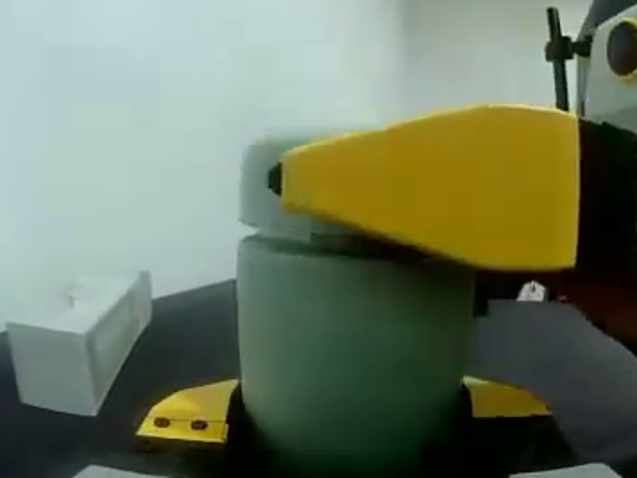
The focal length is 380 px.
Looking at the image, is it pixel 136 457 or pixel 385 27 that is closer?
pixel 136 457

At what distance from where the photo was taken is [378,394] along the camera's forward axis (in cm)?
7.4

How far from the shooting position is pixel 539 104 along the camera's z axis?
1.990 meters

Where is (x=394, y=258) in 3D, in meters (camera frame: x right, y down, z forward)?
(0.014, 0.004, 0.071)

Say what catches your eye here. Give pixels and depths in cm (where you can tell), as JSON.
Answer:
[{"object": "grey-green lid", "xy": [265, 165]}, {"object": "white box", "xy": [83, 342], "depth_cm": 20.8}]

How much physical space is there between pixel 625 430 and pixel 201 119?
2.402ft

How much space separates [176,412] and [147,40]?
1.940ft

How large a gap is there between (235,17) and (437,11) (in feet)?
6.716

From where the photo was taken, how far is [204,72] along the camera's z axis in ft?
2.083

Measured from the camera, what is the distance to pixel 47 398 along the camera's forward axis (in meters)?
0.199

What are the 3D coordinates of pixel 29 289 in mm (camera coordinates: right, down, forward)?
(-356, 67, 362)

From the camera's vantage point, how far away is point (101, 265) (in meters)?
0.472

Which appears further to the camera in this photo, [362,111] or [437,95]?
[437,95]

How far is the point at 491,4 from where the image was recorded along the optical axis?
78.18 inches

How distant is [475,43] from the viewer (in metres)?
2.084

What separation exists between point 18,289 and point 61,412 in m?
0.235

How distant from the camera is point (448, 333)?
76mm
